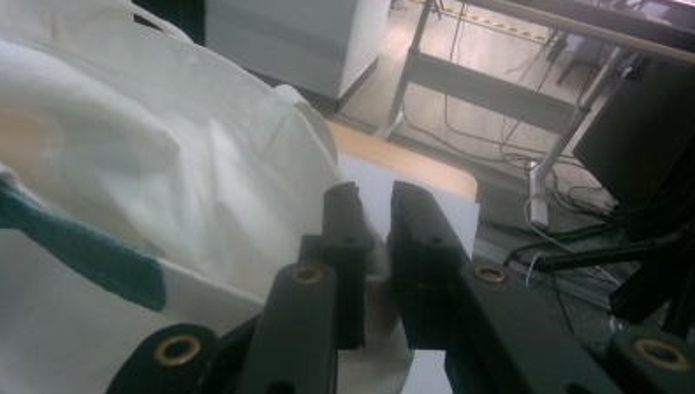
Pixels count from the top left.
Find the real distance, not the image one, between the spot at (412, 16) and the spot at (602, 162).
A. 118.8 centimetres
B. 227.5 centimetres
B
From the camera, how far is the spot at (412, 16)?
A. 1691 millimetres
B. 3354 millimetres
B
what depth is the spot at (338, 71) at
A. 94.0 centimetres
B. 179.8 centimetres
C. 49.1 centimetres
B
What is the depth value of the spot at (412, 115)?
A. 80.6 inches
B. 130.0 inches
A
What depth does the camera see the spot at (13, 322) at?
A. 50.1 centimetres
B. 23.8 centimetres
B
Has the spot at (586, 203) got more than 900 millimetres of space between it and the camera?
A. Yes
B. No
A
